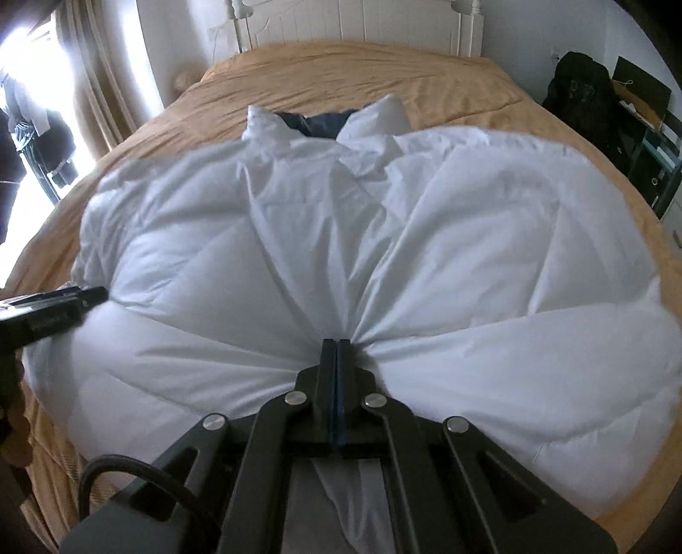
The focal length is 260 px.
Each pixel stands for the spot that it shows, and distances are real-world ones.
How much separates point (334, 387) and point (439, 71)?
108.3 cm

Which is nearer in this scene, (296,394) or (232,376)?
(296,394)

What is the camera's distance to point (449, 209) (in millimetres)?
125

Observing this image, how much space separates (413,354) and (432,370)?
1.2cm

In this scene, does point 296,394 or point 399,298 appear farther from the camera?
point 399,298

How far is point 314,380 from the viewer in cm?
9.1

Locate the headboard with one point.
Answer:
(353, 25)

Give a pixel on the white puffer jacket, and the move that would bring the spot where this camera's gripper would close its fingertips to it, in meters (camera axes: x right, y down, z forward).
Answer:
[362,238], offset (0.012, -0.059, 0.009)

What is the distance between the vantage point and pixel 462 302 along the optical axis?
0.355 feet

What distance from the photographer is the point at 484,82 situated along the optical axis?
0.623 m

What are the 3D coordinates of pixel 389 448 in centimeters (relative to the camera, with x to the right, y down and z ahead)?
(1.3, 4.3, 5.7)

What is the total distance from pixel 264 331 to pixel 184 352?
45 mm

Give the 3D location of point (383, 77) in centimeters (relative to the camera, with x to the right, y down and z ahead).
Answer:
(13.6, -59.7, 58.9)

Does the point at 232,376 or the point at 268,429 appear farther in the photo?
the point at 232,376

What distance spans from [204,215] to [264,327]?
9.4 cm

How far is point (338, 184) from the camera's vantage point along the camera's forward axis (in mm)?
152

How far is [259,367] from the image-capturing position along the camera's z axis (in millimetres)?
114

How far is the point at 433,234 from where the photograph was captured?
0.127 meters

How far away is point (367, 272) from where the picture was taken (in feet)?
0.426
